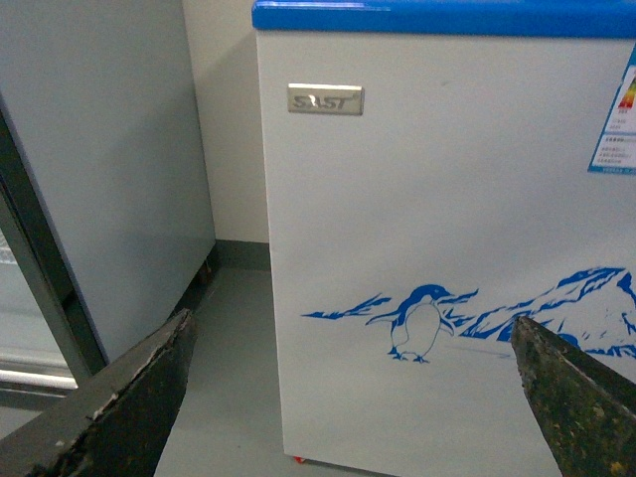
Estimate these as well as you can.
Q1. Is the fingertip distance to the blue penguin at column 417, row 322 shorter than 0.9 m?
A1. yes

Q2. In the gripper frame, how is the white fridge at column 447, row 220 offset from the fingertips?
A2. 0.125 m right, 0.112 m down, 0.287 m forward

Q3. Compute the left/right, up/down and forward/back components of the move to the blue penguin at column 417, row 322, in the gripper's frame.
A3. 0.114 m right, 0.255 m down, 0.294 m forward

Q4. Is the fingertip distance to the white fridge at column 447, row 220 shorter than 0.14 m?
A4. no

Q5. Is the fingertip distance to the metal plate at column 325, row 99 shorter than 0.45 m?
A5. yes

